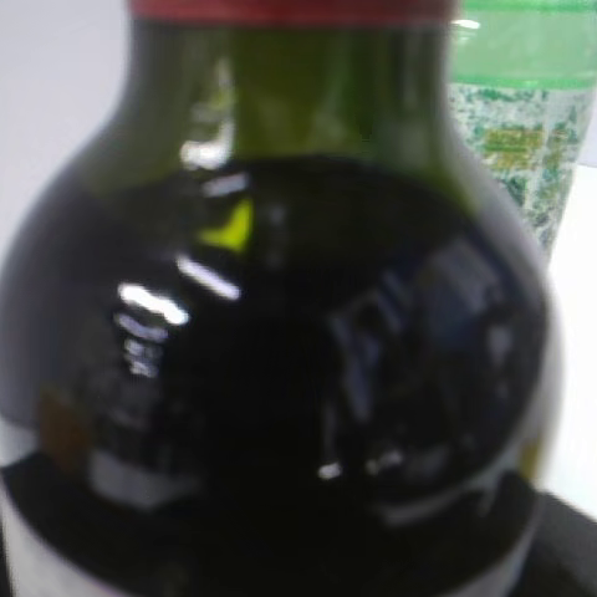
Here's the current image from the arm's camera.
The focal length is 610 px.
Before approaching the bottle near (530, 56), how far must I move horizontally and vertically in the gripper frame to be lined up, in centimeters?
right 7 and up 7
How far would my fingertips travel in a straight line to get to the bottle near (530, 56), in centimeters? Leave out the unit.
12
